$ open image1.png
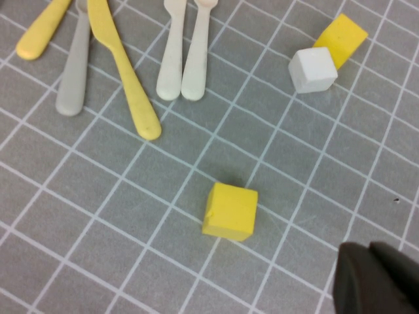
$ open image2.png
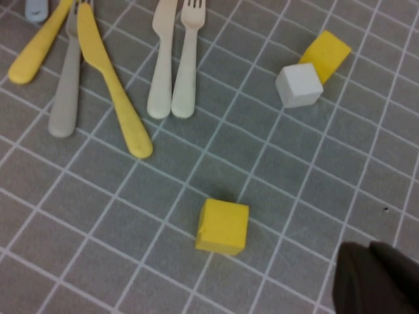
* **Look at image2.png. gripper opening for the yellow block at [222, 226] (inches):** 1.5
